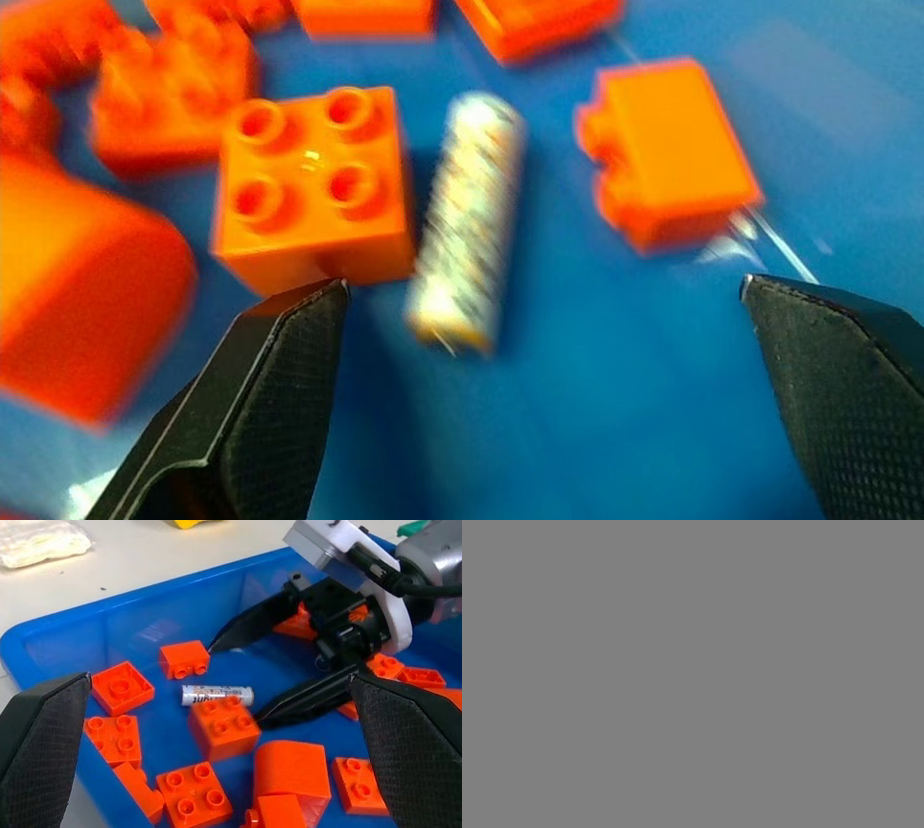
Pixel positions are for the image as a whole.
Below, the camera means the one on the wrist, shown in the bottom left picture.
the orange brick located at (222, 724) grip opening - 0.03 metres
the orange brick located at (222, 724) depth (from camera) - 0.21 metres
